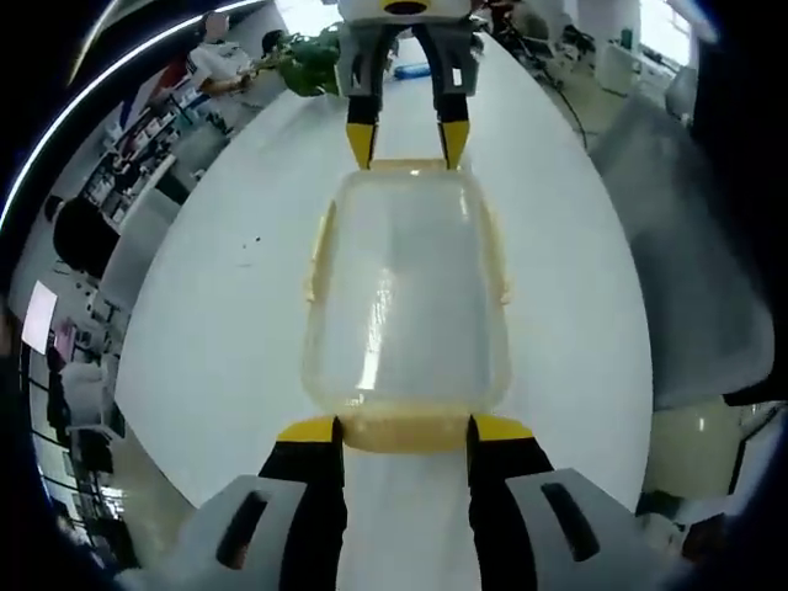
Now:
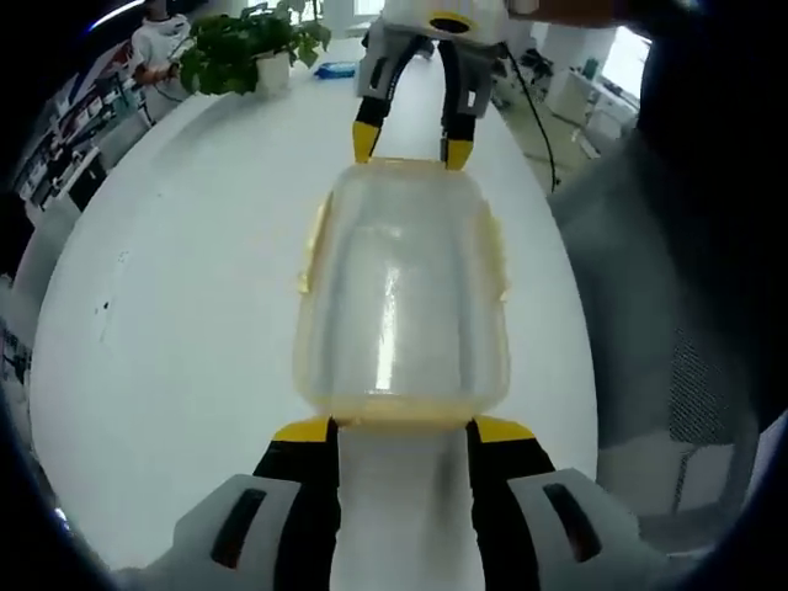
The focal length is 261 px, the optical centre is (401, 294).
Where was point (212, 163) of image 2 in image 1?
[336, 144]
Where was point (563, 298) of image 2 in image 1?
[599, 209]
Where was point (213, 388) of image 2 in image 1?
[381, 262]
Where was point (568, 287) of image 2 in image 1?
[602, 203]
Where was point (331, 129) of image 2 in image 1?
[427, 117]
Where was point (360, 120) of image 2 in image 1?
moved
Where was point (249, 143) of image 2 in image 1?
hidden
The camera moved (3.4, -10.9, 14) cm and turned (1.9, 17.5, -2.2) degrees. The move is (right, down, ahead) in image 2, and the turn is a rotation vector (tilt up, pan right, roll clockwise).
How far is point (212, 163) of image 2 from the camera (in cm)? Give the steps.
Same point in image 1: (336, 144)
Lens distortion: too large to triangulate
Depth by eye ~ 30.1 cm
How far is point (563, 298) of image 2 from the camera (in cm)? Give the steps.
Same point in image 1: (599, 209)
Lens distortion: too large to triangulate
Depth by eye ~ 22.6 cm
